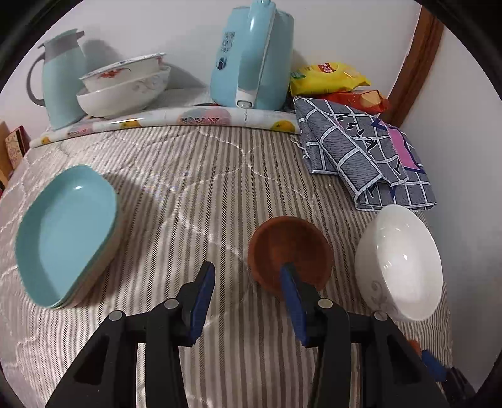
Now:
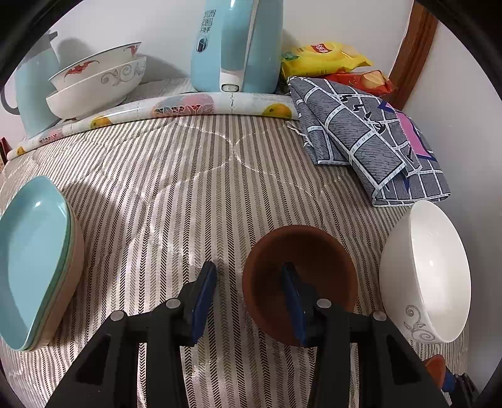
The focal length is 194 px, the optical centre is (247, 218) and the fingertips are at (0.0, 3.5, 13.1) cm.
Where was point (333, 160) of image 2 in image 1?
[325, 170]
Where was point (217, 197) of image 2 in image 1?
[231, 194]
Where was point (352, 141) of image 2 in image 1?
[340, 156]
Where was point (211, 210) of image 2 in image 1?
[226, 205]
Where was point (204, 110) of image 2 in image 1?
[221, 123]
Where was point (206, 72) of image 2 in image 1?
[224, 88]
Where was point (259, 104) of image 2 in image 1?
[268, 120]
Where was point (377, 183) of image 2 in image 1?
[357, 190]
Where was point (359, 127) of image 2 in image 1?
[346, 145]
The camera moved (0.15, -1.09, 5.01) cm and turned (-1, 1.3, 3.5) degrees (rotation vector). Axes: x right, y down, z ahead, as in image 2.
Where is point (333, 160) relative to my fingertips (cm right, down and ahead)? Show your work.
Same point in image 1: (325, 170)
Lens distortion: too large to triangulate
Depth by eye ≈ 18.9 cm
Right of the camera ≈ 9.4 cm
Down from the camera ≈ -6.3 cm
Offset = (right, down, depth) - fingertips = (9.4, -6.3, 18.9) - (0.0, 3.5, 13.1) = (9.4, -9.8, 5.8) cm
Between the fingers? no
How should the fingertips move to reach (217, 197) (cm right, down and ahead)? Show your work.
Same point in image 1: (231, 194)
Lens distortion: small
Without the rotation = (231, 194) rotated by (1, -1.3, -3.5) degrees = (225, 192)
Shift in x = 225 - 217 = 8 px, too small to triangulate
Depth by eye ≈ 15.8 cm
Right of the camera = (x - centre x) * depth / focal length = (217 - 247) * 15.8 / 194 = -2.4 cm
Down from the camera = (y - centre y) * depth / focal length = (197 - 218) * 15.8 / 194 = -1.7 cm
Offset = (right, down, depth) - fingertips = (-2.4, -1.7, 15.8) - (0.0, 3.5, 13.1) = (-2.4, -5.2, 2.7) cm
Between the fingers? no
